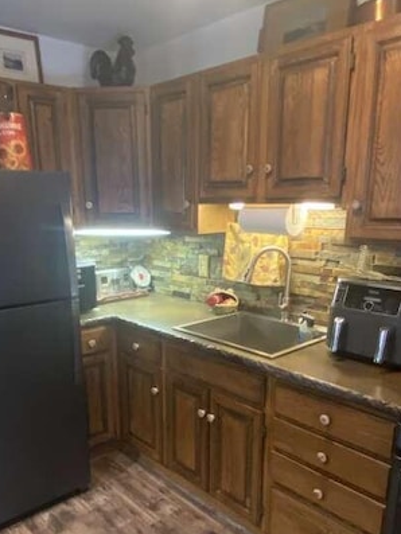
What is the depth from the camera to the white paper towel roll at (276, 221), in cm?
217.4
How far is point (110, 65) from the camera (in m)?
2.686
